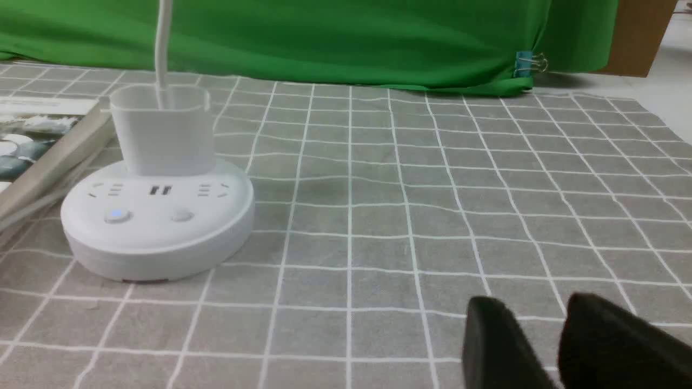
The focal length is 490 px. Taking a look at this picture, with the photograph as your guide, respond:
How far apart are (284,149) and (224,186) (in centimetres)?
12.8

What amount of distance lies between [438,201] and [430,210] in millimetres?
19

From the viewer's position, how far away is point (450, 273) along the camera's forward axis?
359 millimetres

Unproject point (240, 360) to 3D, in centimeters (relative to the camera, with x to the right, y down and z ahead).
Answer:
(-6.1, 9.2, 28.4)

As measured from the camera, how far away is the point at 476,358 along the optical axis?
0.107 m

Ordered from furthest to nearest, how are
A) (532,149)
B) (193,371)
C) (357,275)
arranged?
(532,149)
(357,275)
(193,371)

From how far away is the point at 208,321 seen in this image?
305 millimetres

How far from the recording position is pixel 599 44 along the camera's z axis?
24.86 inches

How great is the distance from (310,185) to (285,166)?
0.131ft

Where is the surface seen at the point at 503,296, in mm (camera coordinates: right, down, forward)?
(110, 68, 345)

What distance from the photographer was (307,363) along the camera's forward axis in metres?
0.286

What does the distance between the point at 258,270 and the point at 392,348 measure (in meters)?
0.109

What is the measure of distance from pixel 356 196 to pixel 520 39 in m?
0.349

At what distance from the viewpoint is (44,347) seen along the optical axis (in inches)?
11.02

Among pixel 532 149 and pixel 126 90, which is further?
pixel 532 149

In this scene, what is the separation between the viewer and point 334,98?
2.009ft

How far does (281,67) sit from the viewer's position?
0.656m

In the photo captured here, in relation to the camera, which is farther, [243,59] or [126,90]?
[243,59]

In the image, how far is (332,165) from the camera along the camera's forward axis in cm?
47.5

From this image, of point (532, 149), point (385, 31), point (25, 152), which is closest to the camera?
point (25, 152)

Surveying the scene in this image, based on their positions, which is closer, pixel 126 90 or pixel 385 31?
pixel 126 90

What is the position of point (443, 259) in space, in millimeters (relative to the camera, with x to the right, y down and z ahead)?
(74, 45, 372)

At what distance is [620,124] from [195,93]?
50.9cm
